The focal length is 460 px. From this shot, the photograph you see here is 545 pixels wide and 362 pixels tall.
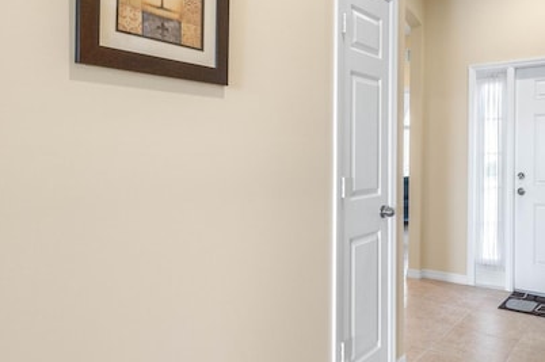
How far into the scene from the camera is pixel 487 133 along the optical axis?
4021 mm

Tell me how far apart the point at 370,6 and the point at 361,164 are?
30.9 inches

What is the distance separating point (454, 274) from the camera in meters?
4.25

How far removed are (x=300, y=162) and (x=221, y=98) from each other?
451 mm

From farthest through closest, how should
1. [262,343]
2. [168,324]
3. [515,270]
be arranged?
[515,270], [262,343], [168,324]

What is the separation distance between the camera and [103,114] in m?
1.21

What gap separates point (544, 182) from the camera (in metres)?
3.69

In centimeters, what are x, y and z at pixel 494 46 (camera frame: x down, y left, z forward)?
(-120, -198, 386)

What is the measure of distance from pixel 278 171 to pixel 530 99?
307 centimetres

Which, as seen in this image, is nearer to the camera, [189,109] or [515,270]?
[189,109]

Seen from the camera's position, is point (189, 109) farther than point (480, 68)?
No

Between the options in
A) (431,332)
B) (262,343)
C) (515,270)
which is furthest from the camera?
(515,270)

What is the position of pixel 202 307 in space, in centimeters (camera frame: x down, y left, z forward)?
(38, 21, 147)

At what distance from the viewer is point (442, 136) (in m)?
4.26

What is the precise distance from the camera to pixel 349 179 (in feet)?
6.81

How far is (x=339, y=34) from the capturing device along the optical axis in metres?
1.97

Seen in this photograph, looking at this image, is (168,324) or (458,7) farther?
(458,7)

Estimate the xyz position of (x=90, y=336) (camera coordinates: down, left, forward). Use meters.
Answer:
(0.38, 0.44, 1.22)

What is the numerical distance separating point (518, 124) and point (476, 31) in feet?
3.06

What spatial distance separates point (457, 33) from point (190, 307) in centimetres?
374

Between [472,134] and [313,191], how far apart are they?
2.79 metres

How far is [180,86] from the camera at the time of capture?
4.53 feet

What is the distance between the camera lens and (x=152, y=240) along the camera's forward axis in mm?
1325
